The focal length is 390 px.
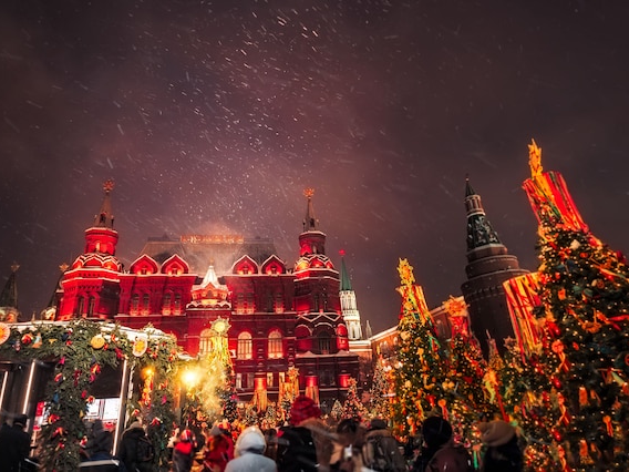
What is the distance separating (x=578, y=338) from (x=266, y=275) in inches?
1600

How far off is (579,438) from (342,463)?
4652mm

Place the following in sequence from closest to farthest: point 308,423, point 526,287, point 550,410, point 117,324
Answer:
1. point 308,423
2. point 550,410
3. point 117,324
4. point 526,287

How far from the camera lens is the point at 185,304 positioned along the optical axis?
4251 centimetres

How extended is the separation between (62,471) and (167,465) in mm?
4083

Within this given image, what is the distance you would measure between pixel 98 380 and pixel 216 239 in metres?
36.7

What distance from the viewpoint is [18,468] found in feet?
21.8

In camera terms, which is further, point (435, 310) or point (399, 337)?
point (435, 310)

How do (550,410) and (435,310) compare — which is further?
(435,310)

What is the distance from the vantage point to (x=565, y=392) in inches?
243

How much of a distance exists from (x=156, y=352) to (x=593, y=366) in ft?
38.0

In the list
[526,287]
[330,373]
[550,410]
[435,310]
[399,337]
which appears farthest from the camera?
[435,310]

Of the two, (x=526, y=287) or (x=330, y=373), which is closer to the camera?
(x=526, y=287)

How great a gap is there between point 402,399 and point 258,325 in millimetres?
31941

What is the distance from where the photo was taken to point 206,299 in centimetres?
4023

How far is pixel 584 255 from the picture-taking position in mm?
6429

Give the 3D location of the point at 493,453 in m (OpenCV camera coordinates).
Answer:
(1.47, 1.80, 3.15)

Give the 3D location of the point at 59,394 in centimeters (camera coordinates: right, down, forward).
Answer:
(-599, 374, 917)

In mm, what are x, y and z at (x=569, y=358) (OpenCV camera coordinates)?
(4078, 1959, 6082)

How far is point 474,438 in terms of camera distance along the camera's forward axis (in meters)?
9.53

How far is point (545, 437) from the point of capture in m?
7.45

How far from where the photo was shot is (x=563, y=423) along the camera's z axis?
6.62m

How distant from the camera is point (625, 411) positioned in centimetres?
551
